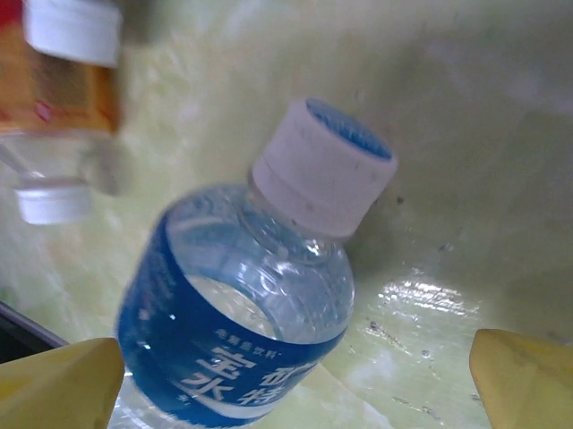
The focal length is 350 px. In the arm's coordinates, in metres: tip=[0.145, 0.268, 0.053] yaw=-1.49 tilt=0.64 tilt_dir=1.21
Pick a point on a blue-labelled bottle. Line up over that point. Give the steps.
Blue-labelled bottle: pixel (239, 297)
Spot straight below the gripper: (295, 351)
Offset right in the image ~ -0.009 m
Offset up in the image ~ 0.018 m
Image right, in the arm's axes = (cos(yaw), sin(yaw)) = (cos(-1.49), sin(-1.49)) = (0.081, -0.997)
Image up, in the arm's axes = (-sin(yaw), cos(yaw)) = (0.997, 0.081)
Move = offset right * image right + offset up * image up = -0.009 * (0.081, -0.997) + 0.018 * (0.997, 0.081) = (0.017, 0.010) m
Target = tip + move = (0.145, 0.268) + (0.017, 0.010) = (0.162, 0.278) m
Length of the move = sqrt(0.017**2 + 0.010**2) = 0.01972 m
Lined up before moving (within 0.02 m)? 0.01972 < 0.02, so yes
